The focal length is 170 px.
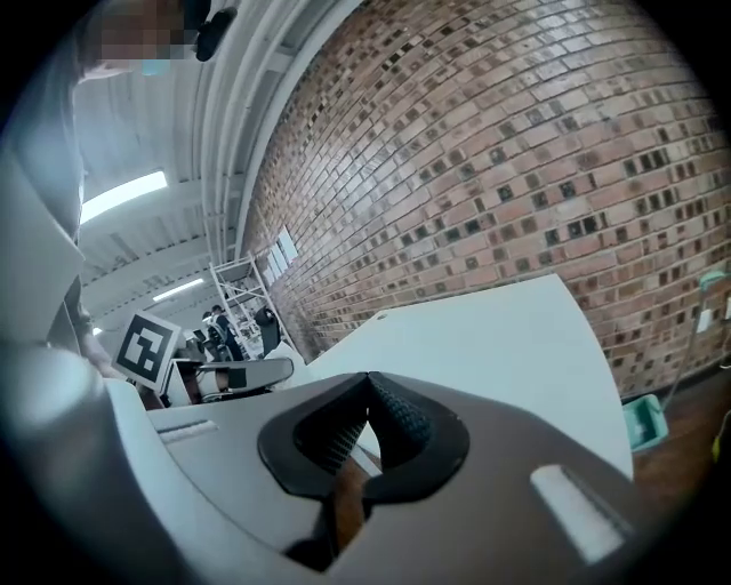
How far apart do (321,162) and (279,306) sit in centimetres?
194.7

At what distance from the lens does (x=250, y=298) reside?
241.7 cm

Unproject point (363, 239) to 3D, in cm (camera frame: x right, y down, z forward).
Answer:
(-2.0, -25.0, 85.6)

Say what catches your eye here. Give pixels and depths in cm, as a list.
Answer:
- table [481,342]: 33.4 cm

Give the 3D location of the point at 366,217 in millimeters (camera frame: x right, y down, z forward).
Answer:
(-8, -342, 797)

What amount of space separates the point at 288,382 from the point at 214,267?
2721 mm

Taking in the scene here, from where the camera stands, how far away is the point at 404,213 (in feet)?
2.182

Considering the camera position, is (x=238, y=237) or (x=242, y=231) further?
(x=238, y=237)

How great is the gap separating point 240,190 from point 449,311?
109.82 inches

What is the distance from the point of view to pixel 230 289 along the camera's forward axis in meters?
2.135

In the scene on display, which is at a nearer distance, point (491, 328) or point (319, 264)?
point (491, 328)

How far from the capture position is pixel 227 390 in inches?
4.96

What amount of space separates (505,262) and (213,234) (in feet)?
12.033

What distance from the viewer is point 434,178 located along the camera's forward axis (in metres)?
0.539

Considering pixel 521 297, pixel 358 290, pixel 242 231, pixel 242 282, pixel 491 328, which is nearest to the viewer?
pixel 491 328

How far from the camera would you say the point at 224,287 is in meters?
2.136

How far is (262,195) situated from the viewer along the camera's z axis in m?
1.480

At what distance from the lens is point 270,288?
2.228m
